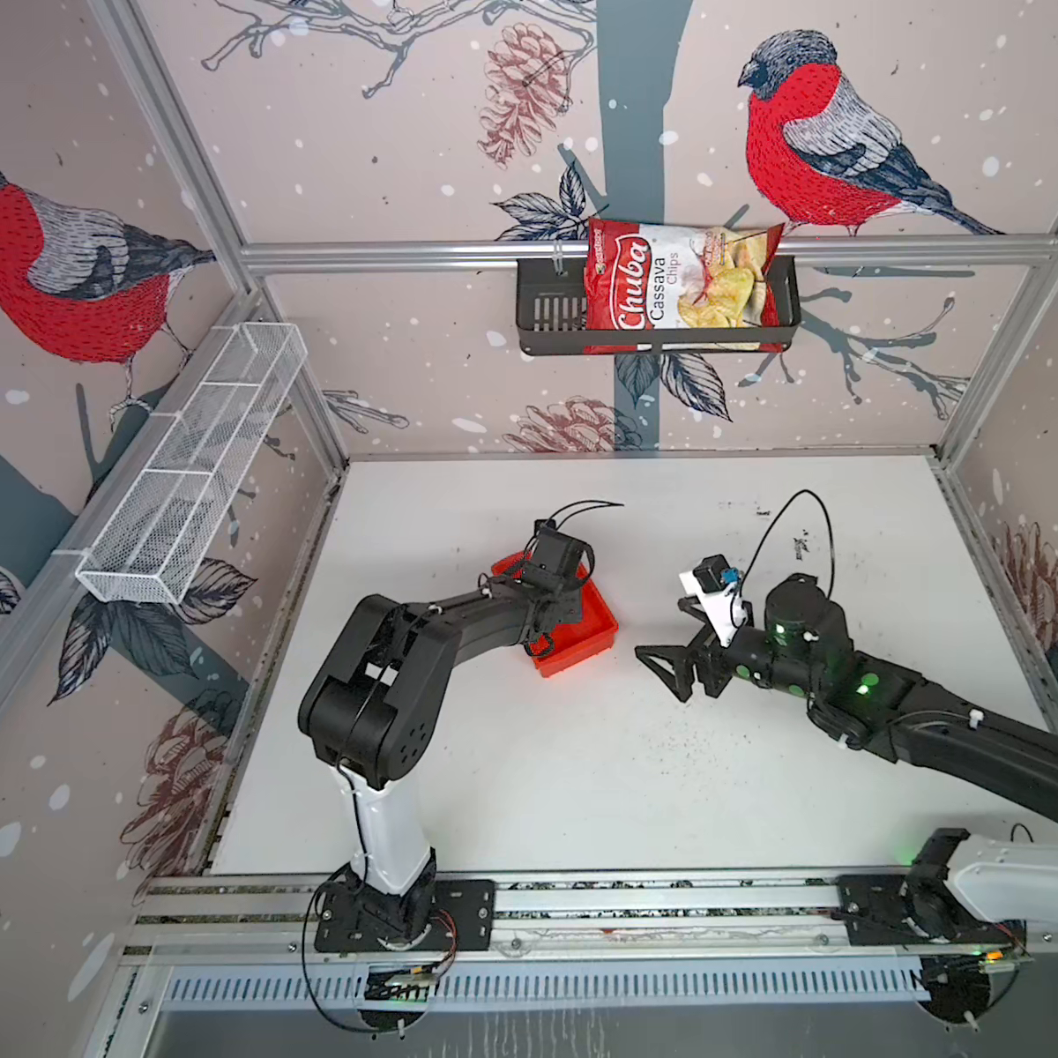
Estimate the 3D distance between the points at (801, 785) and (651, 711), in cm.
21.8
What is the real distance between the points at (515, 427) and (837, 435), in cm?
63.0
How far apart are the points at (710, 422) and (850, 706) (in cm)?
72.8
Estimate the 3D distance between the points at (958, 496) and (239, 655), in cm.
127.9
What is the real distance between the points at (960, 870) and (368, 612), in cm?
61.3
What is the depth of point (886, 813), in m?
0.836
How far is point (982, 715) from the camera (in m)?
0.525
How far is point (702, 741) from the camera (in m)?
0.883
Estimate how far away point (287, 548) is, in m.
1.153
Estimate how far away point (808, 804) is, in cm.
83.7
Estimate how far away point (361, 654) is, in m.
0.522
